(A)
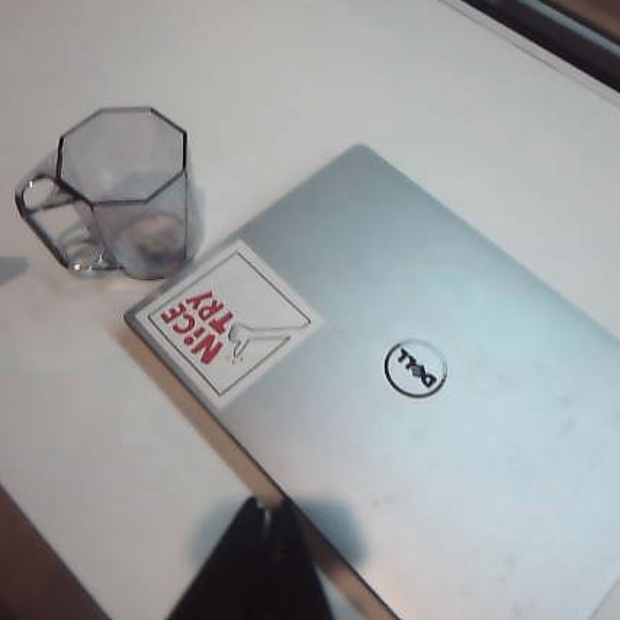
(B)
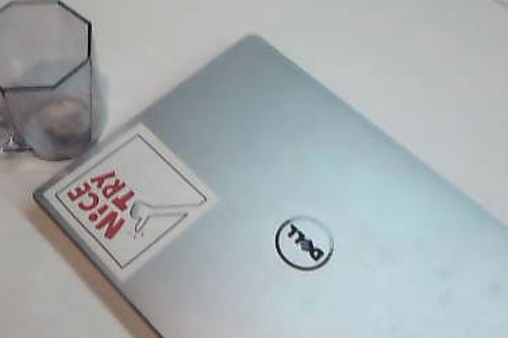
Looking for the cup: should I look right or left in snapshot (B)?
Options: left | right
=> left
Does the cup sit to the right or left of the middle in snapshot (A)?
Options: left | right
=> left
